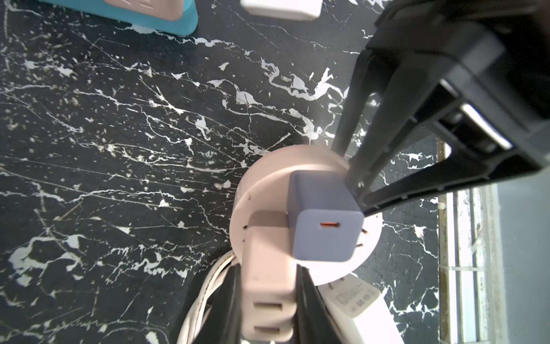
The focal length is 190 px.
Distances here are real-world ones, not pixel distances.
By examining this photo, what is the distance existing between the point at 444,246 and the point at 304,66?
251 millimetres

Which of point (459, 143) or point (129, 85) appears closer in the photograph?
point (459, 143)

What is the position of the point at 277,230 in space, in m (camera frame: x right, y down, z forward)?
(0.004, 0.028, 0.094)

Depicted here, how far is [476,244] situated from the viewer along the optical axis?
23.4 centimetres

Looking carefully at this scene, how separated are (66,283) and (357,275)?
238 millimetres

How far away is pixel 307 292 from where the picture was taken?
7.4cm

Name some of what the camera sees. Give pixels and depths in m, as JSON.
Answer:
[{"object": "socket", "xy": [261, 178], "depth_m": 0.106}]

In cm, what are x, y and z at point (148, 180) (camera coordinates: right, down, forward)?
(-9.7, 0.9, 15.5)

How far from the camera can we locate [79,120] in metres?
0.148

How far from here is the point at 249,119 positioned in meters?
0.182

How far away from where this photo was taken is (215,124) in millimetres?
173

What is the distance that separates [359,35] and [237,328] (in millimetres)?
284

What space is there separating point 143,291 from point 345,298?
15.5 cm

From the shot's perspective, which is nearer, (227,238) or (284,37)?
(227,238)

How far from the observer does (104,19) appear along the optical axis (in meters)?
0.161

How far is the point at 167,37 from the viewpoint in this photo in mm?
171

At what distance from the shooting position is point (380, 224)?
0.401 ft

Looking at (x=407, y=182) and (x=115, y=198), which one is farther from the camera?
(x=115, y=198)
